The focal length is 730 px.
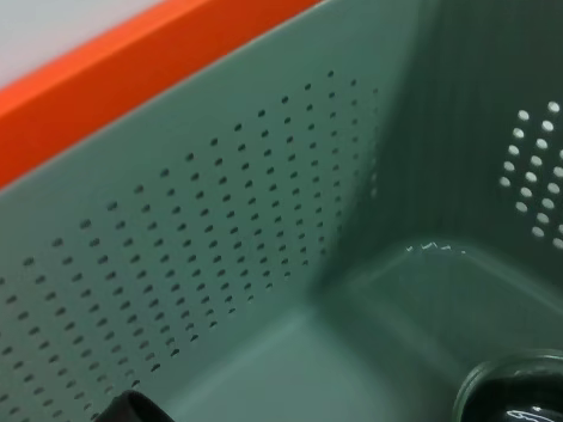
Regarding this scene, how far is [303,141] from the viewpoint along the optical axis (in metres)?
0.277

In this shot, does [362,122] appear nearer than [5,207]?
No

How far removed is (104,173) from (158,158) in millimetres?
19

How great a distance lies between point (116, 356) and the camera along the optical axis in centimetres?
27.8

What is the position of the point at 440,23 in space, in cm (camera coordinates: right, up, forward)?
(6.1, 7.2, 28.1)

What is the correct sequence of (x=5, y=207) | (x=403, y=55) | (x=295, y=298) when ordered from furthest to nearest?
(x=295, y=298) → (x=403, y=55) → (x=5, y=207)

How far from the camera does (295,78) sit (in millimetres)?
252

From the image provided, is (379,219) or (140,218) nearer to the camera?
(140,218)

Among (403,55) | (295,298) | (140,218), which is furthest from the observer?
(295,298)

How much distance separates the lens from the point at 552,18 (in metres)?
0.263

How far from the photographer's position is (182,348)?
0.307 m

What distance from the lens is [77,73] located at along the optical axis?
193 mm

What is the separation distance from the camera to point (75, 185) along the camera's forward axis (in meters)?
0.212

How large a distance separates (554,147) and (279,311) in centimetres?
14.1

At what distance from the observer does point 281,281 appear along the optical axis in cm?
33.0

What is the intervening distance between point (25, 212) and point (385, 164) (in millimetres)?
171

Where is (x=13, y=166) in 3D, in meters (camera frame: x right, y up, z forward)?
(-0.072, 0.012, 0.194)

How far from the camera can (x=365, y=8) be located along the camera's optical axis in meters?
0.255

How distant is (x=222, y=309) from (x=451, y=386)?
10.9cm

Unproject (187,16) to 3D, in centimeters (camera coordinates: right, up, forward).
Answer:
(-2.7, 5.6, 20.6)

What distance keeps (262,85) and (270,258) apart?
0.307 feet

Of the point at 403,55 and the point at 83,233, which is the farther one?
the point at 403,55

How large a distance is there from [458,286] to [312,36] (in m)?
0.169
